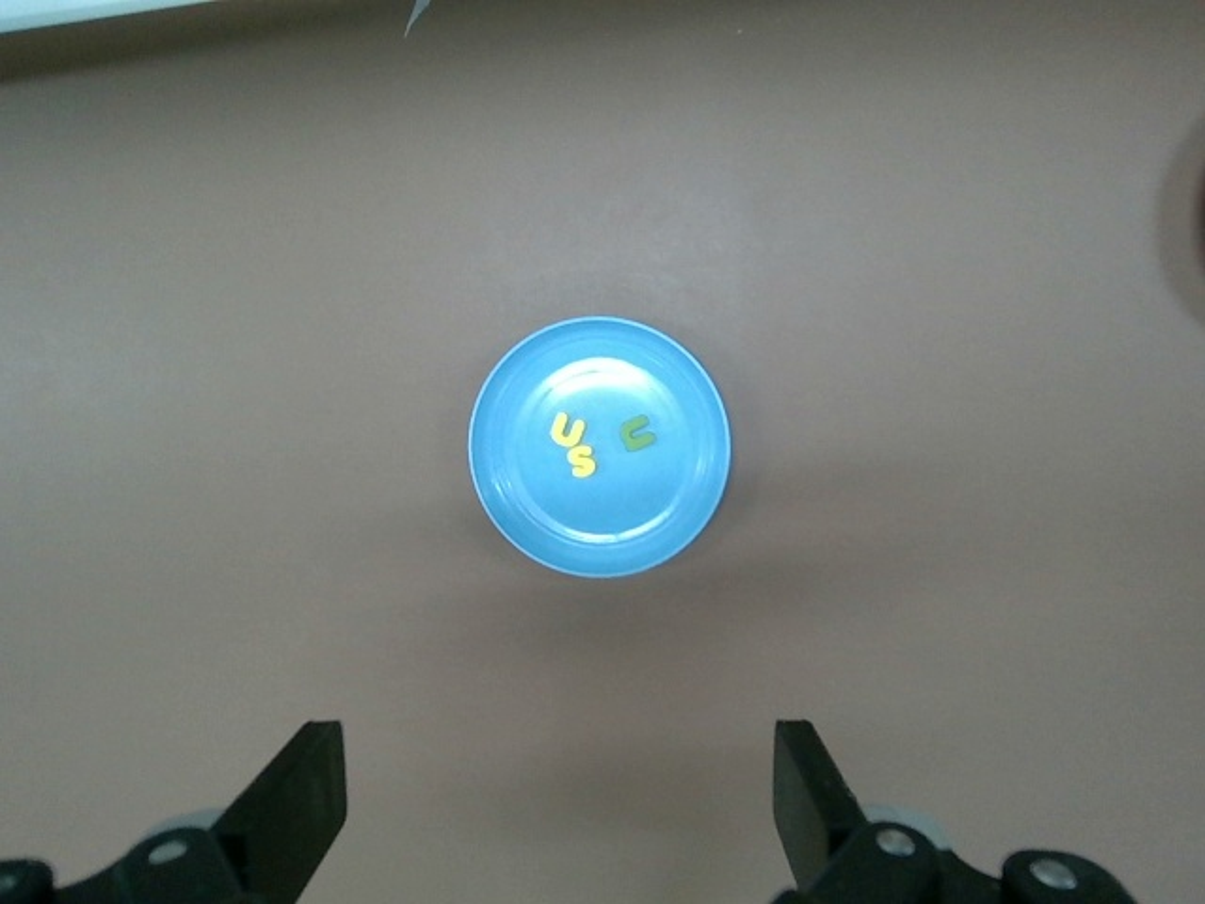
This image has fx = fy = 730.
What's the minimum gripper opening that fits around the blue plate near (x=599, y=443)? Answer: approx. 19.6 cm
